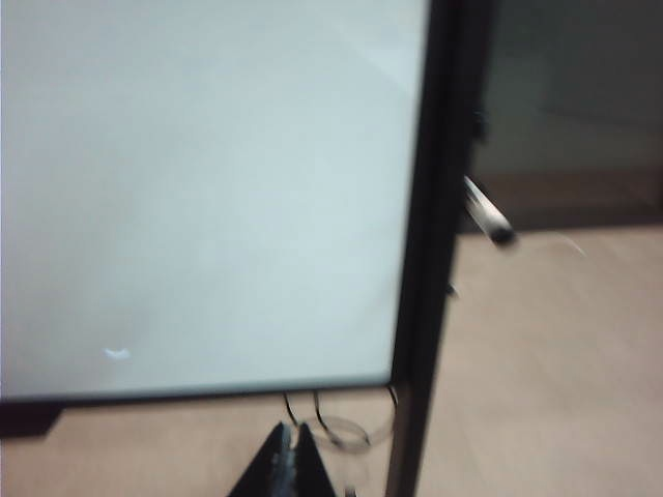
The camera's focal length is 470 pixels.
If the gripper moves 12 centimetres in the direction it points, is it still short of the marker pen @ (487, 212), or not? yes
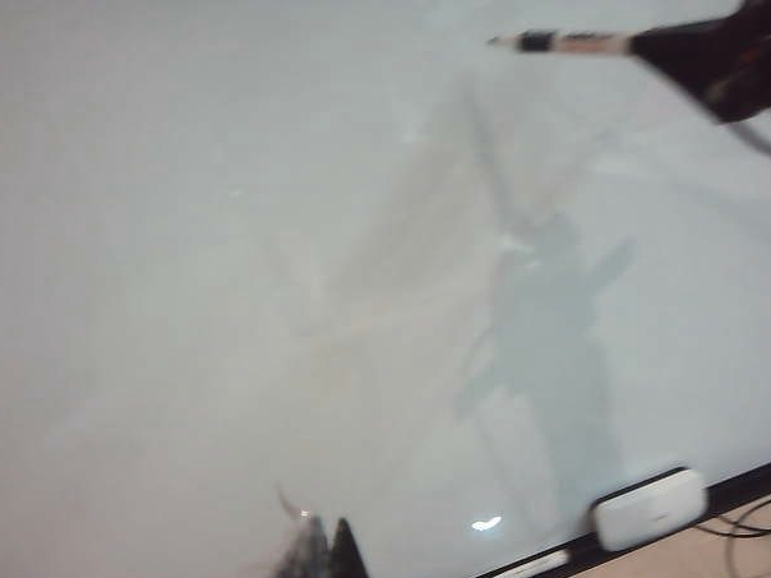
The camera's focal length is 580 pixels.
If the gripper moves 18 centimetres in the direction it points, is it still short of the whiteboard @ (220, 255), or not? yes
